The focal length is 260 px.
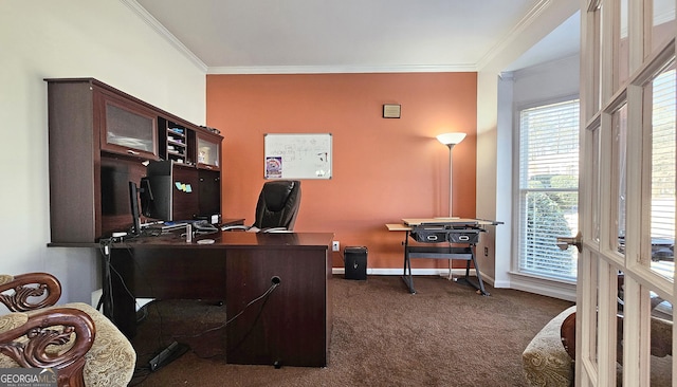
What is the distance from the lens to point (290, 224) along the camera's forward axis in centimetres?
240

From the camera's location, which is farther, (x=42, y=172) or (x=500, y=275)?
(x=500, y=275)

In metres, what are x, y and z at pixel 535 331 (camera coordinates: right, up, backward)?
(1.54, -1.08, -2.03)

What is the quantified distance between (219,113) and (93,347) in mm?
2945

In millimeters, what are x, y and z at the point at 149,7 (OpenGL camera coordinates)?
(-1662, 1634, -2291)

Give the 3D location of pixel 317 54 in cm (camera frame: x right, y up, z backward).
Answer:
(-24, 163, -305)

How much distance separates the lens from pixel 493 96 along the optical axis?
2.98 meters

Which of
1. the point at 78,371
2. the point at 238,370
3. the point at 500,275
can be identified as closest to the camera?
the point at 78,371

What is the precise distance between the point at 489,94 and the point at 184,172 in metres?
3.48

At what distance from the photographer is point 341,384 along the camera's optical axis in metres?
1.48

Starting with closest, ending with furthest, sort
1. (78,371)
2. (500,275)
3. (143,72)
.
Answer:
(78,371)
(143,72)
(500,275)

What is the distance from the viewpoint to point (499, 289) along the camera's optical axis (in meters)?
2.89

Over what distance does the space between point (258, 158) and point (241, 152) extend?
234 mm

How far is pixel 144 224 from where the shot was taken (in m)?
2.06

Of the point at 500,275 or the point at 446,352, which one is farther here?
the point at 500,275

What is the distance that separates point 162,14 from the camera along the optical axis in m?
2.37

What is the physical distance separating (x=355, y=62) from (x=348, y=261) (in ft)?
8.02

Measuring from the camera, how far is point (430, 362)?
1.67 metres

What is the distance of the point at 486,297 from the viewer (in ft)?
8.73

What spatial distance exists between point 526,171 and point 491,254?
100 centimetres

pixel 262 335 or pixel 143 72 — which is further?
pixel 143 72

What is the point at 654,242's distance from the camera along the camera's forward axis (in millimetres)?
513

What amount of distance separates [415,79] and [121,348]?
358 cm
